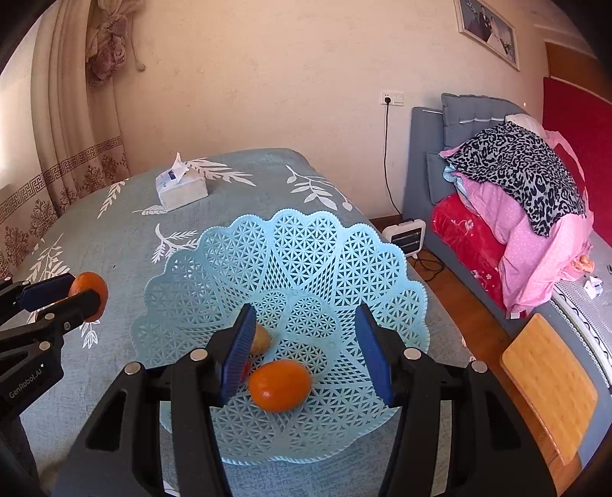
### Distance from camera to the surface at (x=227, y=91) minus distance to the surface at (x=368, y=293): what is it (mm)?
740 mm

### What's the distance to the basket at (x=306, y=249) from the camera position (mm)?
235 mm

### Which is more close to camera, the surface at (x=318, y=349) or the surface at (x=425, y=155)?
the surface at (x=318, y=349)

